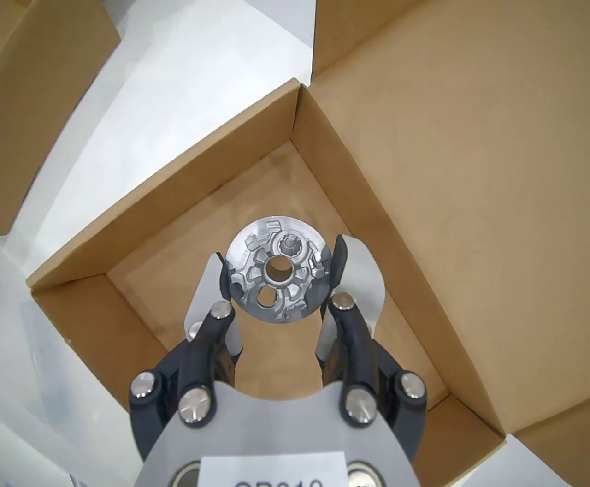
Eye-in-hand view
Question: Where along the depth axis is the spot at (365, 361), counting from the camera? Roughly is fine.
Answer: Around 7 cm.

Question: Is the round grey metal disc at (251, 277) nearer the camera than the spot at (168, 80), or is it the reverse?
Answer: The round grey metal disc at (251, 277).

Question: How far back from the lens is the spot at (288, 59)? Roughly is fine.
Answer: Around 19 cm.

Question: Estimate how far from the lens the spot at (482, 98) is. Roughly is fine.
Answer: Around 11 cm.

Question: is the spot at (99, 68) closer than 9 cm to the camera
Reply YES or NO.
Answer: NO.

Question: Need depth of the spot at (388, 240) from the camera. Roughly is fine.
Answer: Around 16 cm.

Question: Along the viewing direction, how far away is the spot at (252, 237)? Roughly is fine.
Answer: Around 12 cm.

